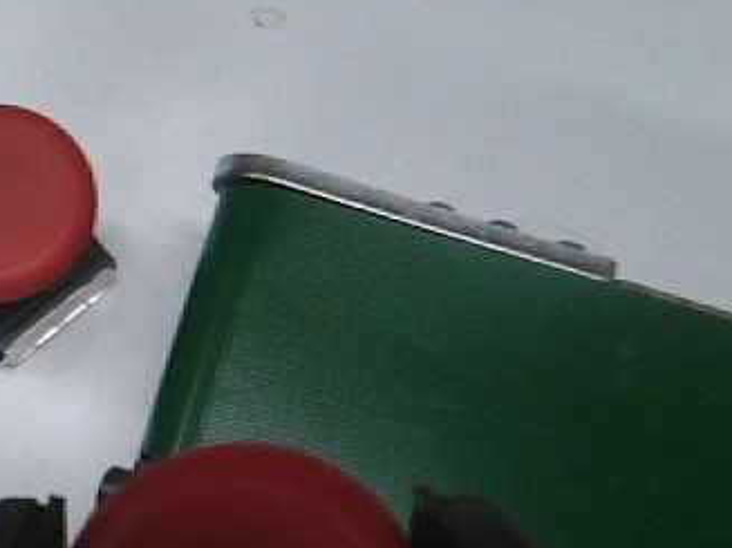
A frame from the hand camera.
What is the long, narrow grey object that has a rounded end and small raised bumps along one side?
It appears to be a metal bar or rail.
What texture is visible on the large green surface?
A fine, dotted grain
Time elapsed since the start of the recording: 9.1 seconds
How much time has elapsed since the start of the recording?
9.1 seconds
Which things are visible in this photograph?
The photograph shows two rounded red objects, a large green belt-like surface, a grey metal bar, parts of dark objects and a pale background surface.
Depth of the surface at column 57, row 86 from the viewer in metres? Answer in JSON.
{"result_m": 0.284}
